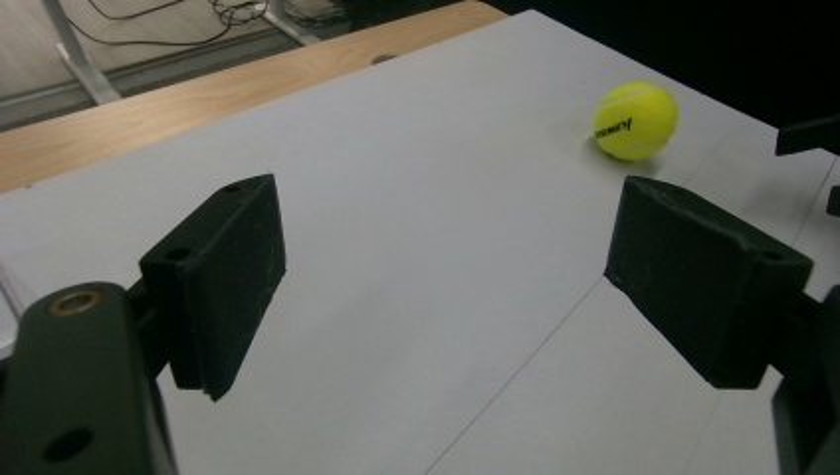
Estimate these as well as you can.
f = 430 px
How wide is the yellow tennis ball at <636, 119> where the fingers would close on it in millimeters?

63 mm

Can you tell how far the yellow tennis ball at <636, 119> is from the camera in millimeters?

349 mm

